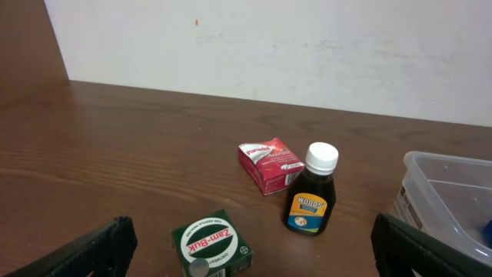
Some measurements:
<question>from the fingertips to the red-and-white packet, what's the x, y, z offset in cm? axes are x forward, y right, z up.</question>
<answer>25.6, 3.1, 0.3</answer>
